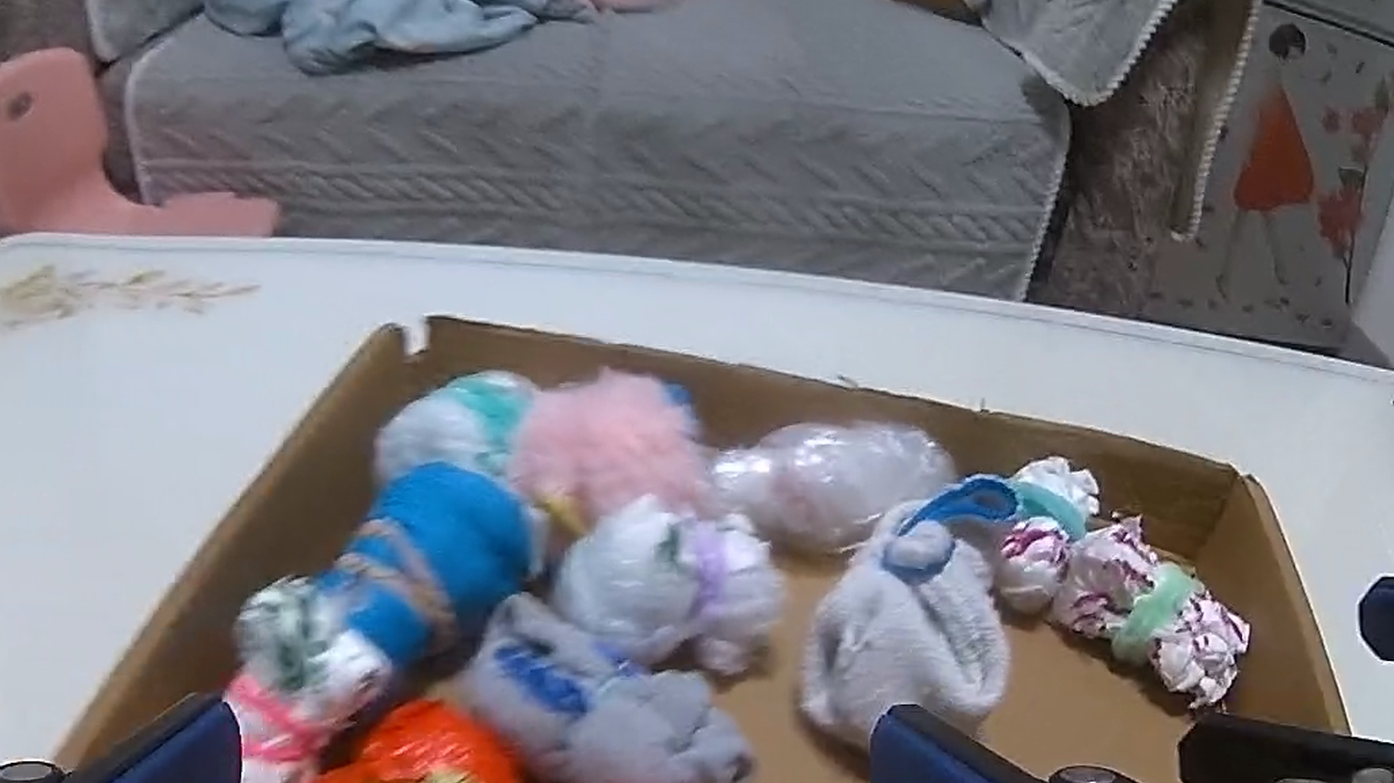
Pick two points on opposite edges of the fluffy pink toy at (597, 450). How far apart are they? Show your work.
Physical size ≈ 5.8 cm
Endpoints: (510, 463), (695, 437)
Size in pixels = √((695 − 510)² + (463 − 437)²) = 187 px
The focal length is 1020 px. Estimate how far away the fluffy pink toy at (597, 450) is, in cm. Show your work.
Distance from the camera = focal length × physical size ÷ size in pixels = 1020 × 5.8 ÷ 187 = 31.6 cm
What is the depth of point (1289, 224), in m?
1.25
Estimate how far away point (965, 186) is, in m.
1.09
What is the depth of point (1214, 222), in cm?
126.9
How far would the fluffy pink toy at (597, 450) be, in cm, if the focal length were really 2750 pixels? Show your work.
Distance from the camera = focal length × physical size ÷ size in pixels = 2750 × 5.8 ÷ 187 = 85.3 cm
